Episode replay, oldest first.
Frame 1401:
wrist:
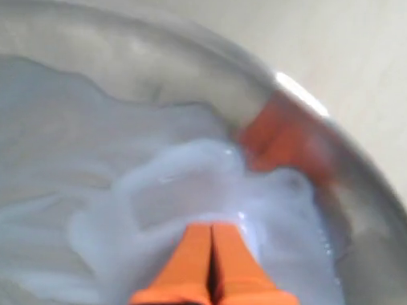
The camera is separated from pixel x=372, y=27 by 4.2 inches.
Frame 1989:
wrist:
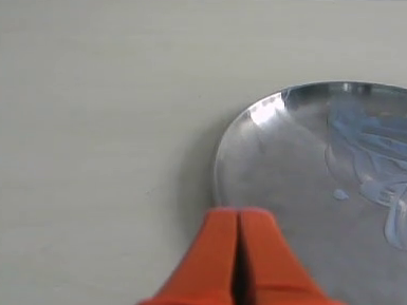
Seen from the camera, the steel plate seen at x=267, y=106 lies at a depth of 17.7 inches.
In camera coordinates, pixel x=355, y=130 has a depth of 17.3 inches.
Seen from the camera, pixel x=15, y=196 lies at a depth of 14.9 inches.
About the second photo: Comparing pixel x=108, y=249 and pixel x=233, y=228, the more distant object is pixel x=108, y=249.
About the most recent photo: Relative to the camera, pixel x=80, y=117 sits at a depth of 17.8 inches.
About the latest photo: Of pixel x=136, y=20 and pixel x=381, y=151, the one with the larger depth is pixel x=136, y=20.
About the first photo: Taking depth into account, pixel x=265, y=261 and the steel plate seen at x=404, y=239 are 1.6 inches apart.
